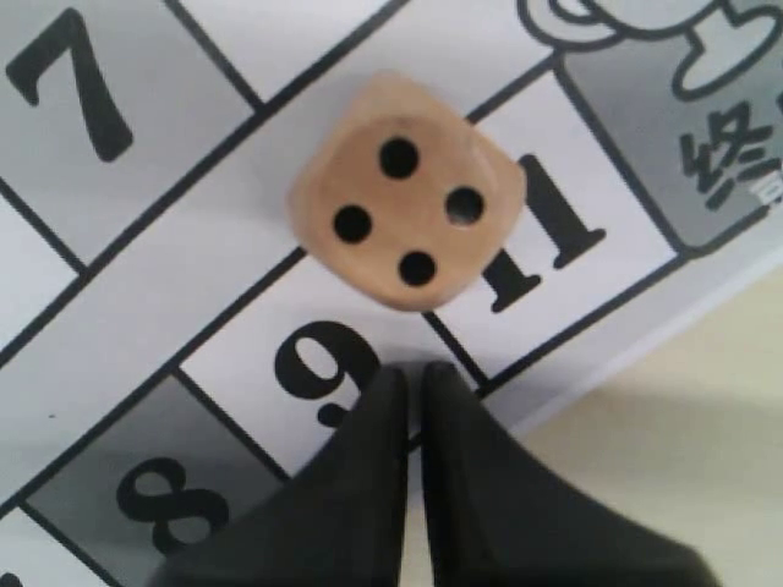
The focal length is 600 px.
What gripper opening do I need for the die? Reply in plain English.
=> Around 29 millimeters, I'd say.
Checking: how far is the die from my camera right now? Reply in plain English.
=> Roughly 85 millimeters.
